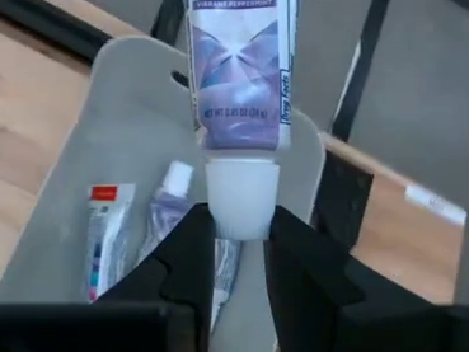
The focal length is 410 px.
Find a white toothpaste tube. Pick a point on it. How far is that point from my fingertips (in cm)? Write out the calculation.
Where the fingertips would meet: at (239, 221), depth: about 10.9 cm
White toothpaste tube: at (111, 197), depth: about 25.5 cm
Forward = object depth - fingertip depth = 25.5 - 10.9 = 14.6 cm
Right of the fingertips: about -6.5 cm
Down from the fingertips: about 1.0 cm
Total distance = sqrt(forward^2 + right^2 + down^2) = sqrt(14.6^2 + (-6.5)^2 + 1.0^2) = 16.0 cm
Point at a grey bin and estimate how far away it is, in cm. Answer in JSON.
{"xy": [132, 131], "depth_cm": 28.8}
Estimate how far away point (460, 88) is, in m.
1.65
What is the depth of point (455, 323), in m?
0.04
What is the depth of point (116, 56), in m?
0.23
